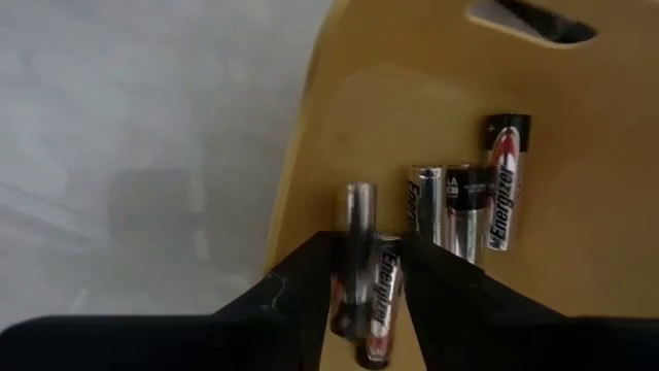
Q: how much do we shift the wrist sideways to center the fingers on the silvery-ended battery at pixel <507, 127>
Give it in centimeters.
A: right by 4.9
Q: Tell me the along-axis distance from the gripper's tips to the silvery-ended battery at pixel <507, 127>. Give it in centimeters. Digits only.
A: 1.9
Q: What is the fingertip distance to the Duracell battery at pixel <355, 202>? Give it in centimeters. Digits only.
A: 2.1
Q: In this camera frame, is the silvery-ended battery at pixel <507, 127> above or below where the gripper is pointing, i.e. should it move up or down?
A: up
